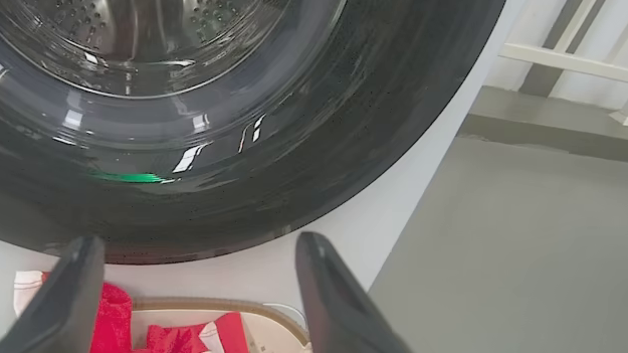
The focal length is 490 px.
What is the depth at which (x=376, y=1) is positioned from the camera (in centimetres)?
37.7

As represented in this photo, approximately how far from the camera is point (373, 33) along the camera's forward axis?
38.8cm

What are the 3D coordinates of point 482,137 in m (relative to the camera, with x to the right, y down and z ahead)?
(0.497, -0.115, 1.622)

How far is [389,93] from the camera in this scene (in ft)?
1.312

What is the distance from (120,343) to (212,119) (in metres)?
0.229

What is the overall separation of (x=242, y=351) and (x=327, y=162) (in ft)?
0.646

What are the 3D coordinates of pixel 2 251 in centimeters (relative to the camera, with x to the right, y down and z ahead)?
(-27.7, 6.7, 38.6)

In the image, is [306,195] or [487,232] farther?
[487,232]

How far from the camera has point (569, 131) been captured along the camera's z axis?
159.6cm

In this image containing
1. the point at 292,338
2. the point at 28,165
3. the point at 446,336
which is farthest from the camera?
the point at 446,336

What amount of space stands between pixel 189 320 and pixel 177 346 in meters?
0.078

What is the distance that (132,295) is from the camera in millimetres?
473

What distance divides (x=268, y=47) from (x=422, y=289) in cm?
64.6

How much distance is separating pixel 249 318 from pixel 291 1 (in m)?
0.313

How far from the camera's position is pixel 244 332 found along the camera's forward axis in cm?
51.4

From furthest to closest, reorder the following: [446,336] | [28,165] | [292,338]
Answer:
1. [446,336]
2. [292,338]
3. [28,165]

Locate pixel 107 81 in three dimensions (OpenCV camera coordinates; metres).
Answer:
(-0.170, -0.080, 0.383)

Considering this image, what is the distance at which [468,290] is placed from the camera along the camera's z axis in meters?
0.988

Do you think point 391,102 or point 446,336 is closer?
point 391,102

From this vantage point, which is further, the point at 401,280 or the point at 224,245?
the point at 401,280

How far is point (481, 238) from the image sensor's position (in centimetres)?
117.6

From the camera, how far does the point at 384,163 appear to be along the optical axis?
415 millimetres
